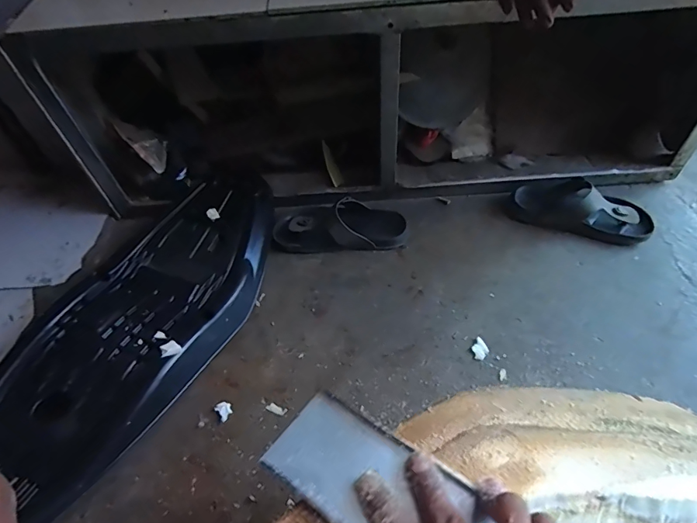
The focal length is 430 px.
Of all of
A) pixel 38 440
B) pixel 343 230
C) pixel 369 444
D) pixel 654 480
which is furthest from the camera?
pixel 343 230

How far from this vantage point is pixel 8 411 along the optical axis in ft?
1.99

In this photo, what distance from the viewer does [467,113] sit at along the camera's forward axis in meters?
0.92

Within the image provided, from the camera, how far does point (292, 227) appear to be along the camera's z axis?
2.776ft

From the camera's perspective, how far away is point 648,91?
799mm

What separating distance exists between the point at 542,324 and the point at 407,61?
523mm

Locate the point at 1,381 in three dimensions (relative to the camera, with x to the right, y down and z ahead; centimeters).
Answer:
(-50.3, 17.4, 62.9)

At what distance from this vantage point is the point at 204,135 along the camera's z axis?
2.966ft

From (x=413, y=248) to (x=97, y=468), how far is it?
0.62 meters

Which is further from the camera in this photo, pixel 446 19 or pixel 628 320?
pixel 628 320

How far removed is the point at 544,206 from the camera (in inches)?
33.43

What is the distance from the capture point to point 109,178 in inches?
34.62

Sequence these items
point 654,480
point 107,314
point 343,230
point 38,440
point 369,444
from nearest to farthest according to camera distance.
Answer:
point 369,444
point 654,480
point 38,440
point 107,314
point 343,230

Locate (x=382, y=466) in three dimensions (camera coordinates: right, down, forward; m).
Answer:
(0.025, 0.154, 0.325)

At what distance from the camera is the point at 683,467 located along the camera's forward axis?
0.40m

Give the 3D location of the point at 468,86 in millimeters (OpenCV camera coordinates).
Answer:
(245, -358, 885)

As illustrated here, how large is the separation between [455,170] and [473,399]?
65.0 centimetres

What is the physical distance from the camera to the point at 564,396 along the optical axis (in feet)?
1.41

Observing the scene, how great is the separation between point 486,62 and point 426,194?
0.927 feet

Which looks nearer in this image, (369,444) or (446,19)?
(369,444)

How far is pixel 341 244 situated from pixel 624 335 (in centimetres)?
51.0

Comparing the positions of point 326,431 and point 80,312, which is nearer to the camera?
point 326,431

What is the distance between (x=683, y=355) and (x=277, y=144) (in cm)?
81.4
